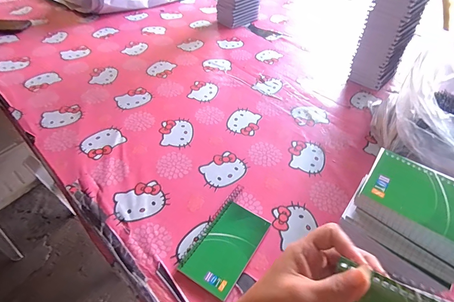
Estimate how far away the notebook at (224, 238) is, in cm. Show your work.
Edges: (238, 190), (180, 272)
Actual size ≈ 15.5 cm
Apparent size = √((238 − 180)² + (272 − 190)²) = 100 px
Focal length ≈ 290 px
Depth = focal length × actual size / apparent size = 290 × 15.5 / 100 = 45.0 cm
